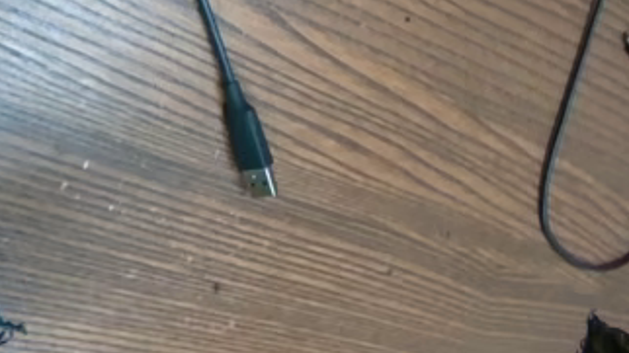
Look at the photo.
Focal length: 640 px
<question>I'd like the distance from the camera to the spot at pixel (x=465, y=231). Use mm. Leave out the unit.</question>
<answer>358</answer>
<question>Tell me how much more distant the spot at pixel (x=309, y=285) is than the spot at pixel (x=104, y=156). Use mm. Leave out the unit.</question>
<answer>69</answer>
<question>What's the camera depth reading for the spot at pixel (x=354, y=116) (mm)? Leave out the unit.</question>
<answer>298</answer>
<question>please estimate depth for the spot at pixel (x=479, y=196)
Use mm. Leave out the unit.</question>
<answer>360</answer>
<question>Are the camera and the spot at pixel (x=483, y=39) separated by more than 400 mm? Answer yes or no.</question>
<answer>no</answer>
<question>Camera distance of the spot at pixel (x=215, y=108) (mm)? Leave out the unit.</question>
<answer>256</answer>
<question>Tell me how far it is between the spot at pixel (x=465, y=231) and the spot at pixel (x=215, y=108). Use mm. Leave out the unit.</question>
<answer>170</answer>
